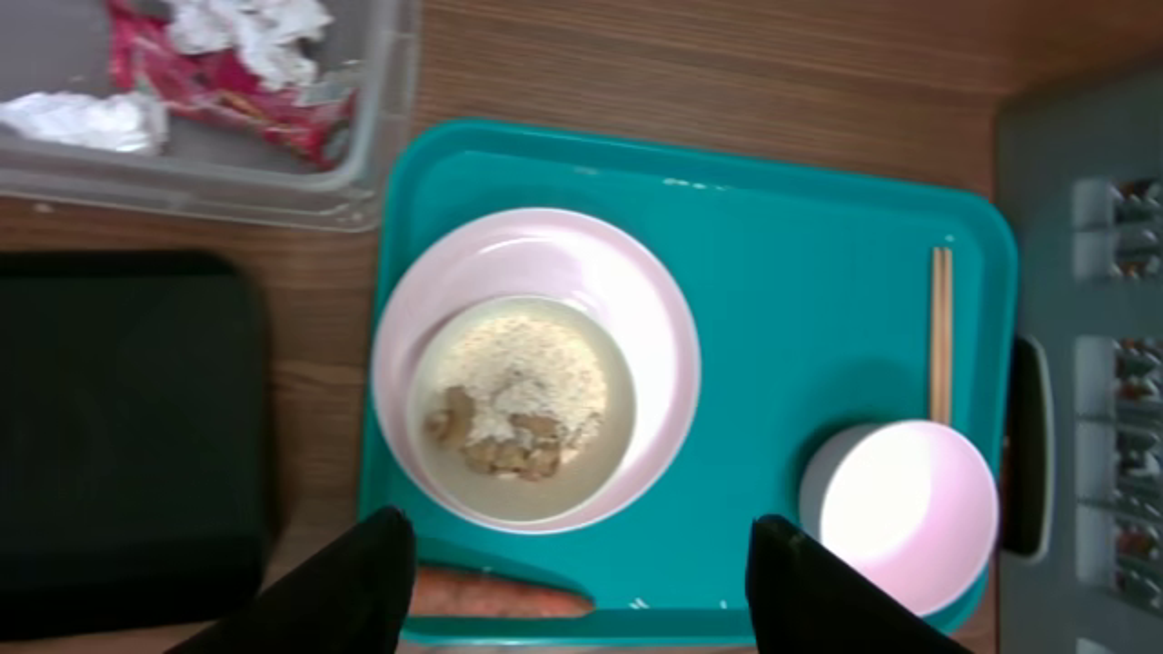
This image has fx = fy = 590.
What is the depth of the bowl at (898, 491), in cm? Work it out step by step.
Physical size ≈ 11.8 cm
Edges: (828, 442), (985, 560)
Apparent size = √((985 − 828)² + (560 − 442)²) = 196 px
Distance from the camera = focal length × physical size ÷ apparent size = 590 × 11.8 ÷ 196 = 35.5 cm
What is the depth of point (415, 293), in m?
0.329
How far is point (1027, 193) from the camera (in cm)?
39.2
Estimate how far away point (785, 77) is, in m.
0.382
